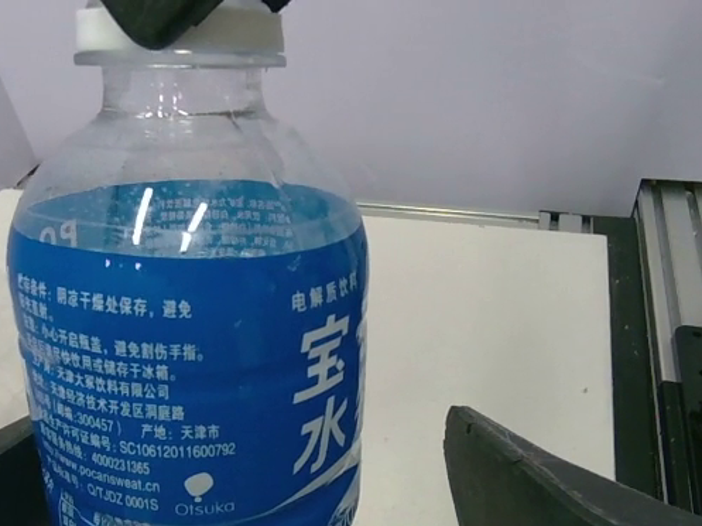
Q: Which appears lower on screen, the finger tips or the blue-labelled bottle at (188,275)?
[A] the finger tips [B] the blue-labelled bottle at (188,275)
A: A
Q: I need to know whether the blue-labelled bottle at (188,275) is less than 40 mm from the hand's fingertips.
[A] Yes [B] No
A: B
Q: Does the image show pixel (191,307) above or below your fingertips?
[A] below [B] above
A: B
